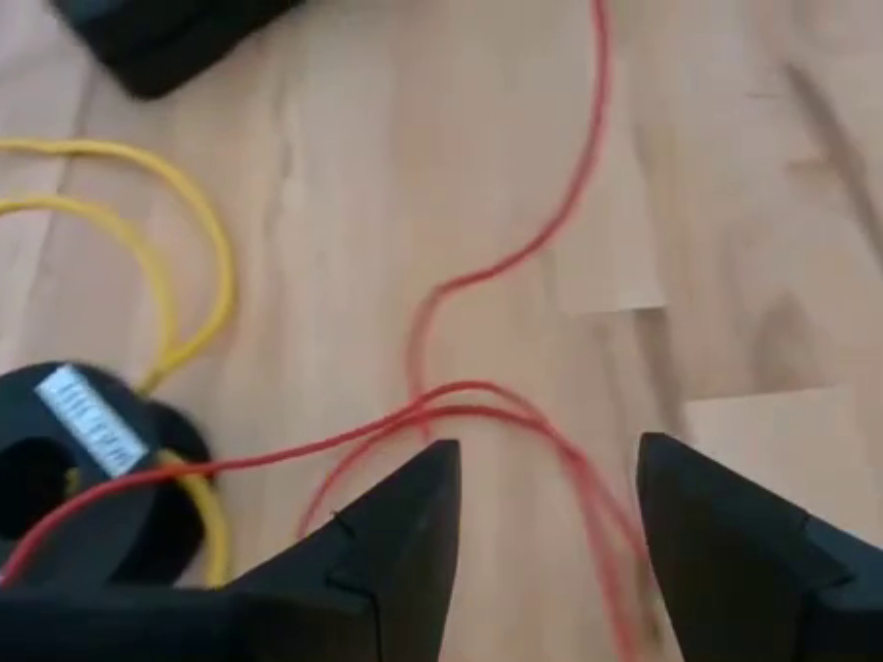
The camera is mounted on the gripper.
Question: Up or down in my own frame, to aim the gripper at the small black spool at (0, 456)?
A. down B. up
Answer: A

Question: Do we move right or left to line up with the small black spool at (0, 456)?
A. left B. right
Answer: A

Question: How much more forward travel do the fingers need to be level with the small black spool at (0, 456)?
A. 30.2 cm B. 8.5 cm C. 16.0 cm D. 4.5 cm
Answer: D

